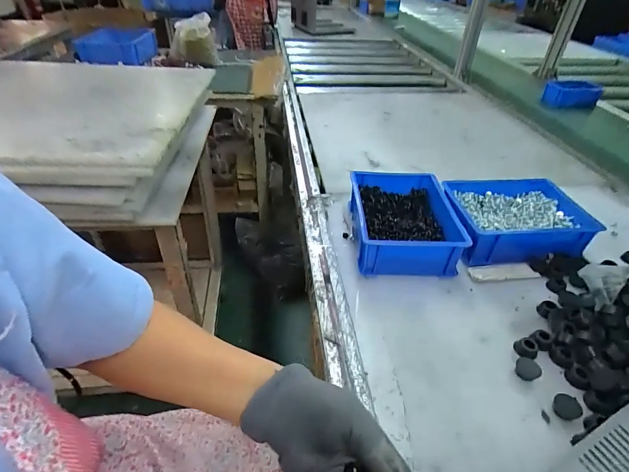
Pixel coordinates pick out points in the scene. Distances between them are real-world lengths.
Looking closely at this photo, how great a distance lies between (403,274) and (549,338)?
7.36 inches

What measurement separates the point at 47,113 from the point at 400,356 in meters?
1.24

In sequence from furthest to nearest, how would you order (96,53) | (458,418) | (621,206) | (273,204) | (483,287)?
(273,204) > (96,53) > (621,206) > (483,287) > (458,418)

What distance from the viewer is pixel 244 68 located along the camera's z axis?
135.3 cm

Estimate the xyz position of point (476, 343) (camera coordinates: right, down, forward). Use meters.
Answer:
(0.196, 0.130, 0.440)

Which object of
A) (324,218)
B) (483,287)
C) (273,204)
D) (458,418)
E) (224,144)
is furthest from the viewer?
(273,204)

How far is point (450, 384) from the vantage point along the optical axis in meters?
0.40

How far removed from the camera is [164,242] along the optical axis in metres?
0.71

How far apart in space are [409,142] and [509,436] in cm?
83.8

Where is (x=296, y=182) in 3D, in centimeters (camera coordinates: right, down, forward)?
(-3.5, -10.5, 71.5)

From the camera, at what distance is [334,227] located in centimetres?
60.7

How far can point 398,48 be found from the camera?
188.8 centimetres

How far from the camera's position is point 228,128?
164.5cm

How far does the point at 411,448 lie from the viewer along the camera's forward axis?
13.38 inches

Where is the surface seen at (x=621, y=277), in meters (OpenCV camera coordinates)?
(0.384, 0.052, 0.455)

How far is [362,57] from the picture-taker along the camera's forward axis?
5.793ft

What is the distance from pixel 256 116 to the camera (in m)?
1.26

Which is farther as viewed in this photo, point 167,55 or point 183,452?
point 167,55

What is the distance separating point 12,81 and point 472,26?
154.0cm

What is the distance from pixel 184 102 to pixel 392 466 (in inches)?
41.05

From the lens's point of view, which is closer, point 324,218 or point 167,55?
point 324,218

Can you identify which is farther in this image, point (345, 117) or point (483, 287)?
point (345, 117)

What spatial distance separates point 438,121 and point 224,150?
0.88 metres
